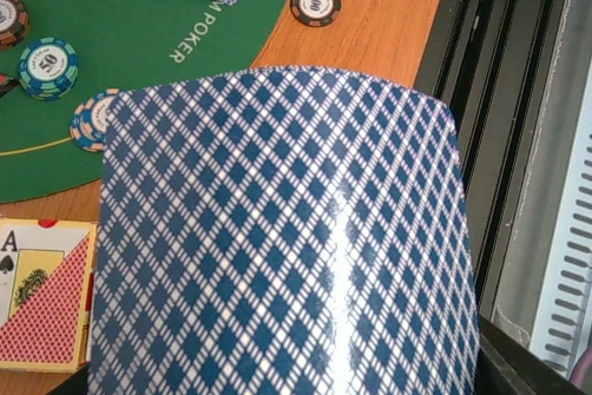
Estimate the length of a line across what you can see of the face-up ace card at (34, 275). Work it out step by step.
Real span ≈ 9.2 cm
Opposite edges: (28, 369), (39, 220)
Span in the image = √((39 − 28)² + (369 − 220)²) = 149 px
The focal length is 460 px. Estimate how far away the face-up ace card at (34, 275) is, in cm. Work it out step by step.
Distance from the camera = focal length × real span ÷ span in the image = 460 × 9.2 ÷ 149 = 28.4 cm
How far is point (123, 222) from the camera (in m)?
0.07
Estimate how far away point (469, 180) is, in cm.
34.8
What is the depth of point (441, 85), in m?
0.37
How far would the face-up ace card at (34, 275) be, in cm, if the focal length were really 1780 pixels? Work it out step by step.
Distance from the camera = focal length × real span ÷ span in the image = 1780 × 9.2 ÷ 149 = 109.9 cm
